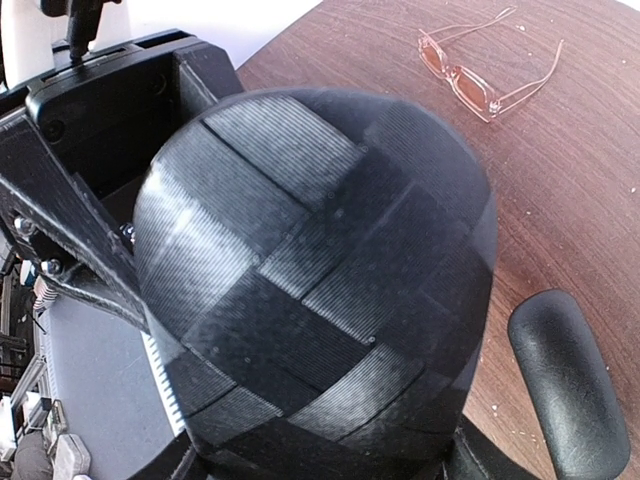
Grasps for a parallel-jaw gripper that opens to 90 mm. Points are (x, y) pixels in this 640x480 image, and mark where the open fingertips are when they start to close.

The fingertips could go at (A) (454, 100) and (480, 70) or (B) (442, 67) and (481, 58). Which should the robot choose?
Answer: A

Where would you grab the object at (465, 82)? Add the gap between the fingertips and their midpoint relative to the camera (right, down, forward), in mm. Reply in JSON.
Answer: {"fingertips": [[454, 94], [482, 76]], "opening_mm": 42, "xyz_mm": [153, -162, 313]}

